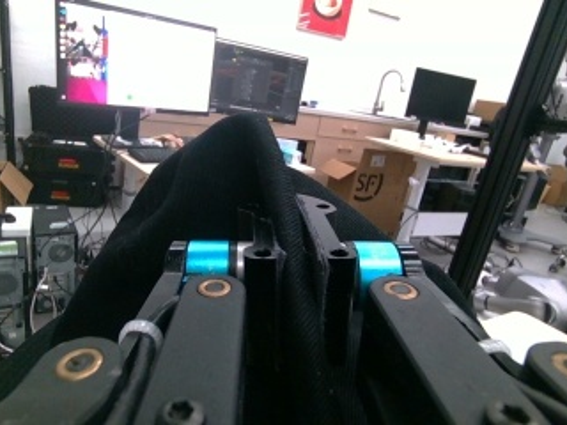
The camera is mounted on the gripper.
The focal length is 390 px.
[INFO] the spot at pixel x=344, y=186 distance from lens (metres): 2.673
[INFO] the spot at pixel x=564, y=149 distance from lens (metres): 3.324
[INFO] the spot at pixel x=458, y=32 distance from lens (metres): 3.692
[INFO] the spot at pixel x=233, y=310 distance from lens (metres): 0.065
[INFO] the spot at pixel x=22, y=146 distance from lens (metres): 2.213
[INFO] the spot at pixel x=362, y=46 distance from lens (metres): 3.327
